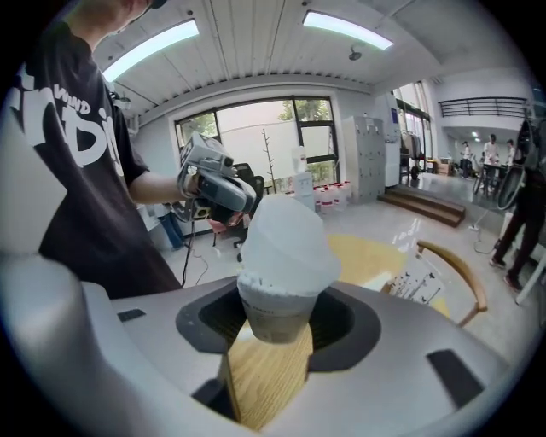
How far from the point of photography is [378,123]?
200.5 centimetres

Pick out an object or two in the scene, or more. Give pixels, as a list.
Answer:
- cotton swab container (277, 311)

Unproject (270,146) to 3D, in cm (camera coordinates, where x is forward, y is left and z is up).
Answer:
(264.6, 13.5, 150.4)

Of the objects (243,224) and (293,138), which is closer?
(243,224)

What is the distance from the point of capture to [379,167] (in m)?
2.344

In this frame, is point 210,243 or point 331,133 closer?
point 210,243

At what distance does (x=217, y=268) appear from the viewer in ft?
5.174

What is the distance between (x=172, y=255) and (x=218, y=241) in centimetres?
100.4

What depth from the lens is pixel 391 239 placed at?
1391 mm

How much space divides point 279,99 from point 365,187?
107.46 inches

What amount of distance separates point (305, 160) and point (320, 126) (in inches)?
49.61

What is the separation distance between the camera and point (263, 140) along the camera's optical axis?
2585 mm

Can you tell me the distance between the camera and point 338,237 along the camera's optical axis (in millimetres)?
463

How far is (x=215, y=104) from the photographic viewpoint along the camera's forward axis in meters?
2.021

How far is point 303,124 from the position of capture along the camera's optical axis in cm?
254.3

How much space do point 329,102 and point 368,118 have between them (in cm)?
103.3

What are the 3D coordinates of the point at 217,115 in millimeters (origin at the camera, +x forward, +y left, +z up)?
(2232, 1276, 2136)

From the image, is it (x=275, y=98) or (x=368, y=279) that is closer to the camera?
(x=368, y=279)
